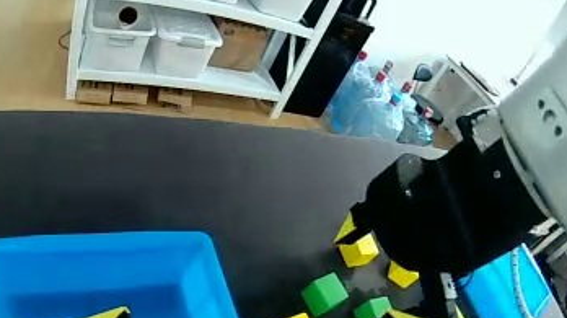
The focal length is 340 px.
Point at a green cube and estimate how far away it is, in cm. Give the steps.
Pixel: (325, 292)
Opposite edges: (306, 303), (343, 285)
Size in pixels = √((343 - 306)² + (303 - 285)²) = 41 px
Real size ≈ 4.0 cm
Depth = focal length · real size / size in pixels = 340 · 4.0 / 41 = 33.2 cm
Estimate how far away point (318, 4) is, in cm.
153.8
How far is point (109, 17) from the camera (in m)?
1.211
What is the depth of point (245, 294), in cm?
31.2
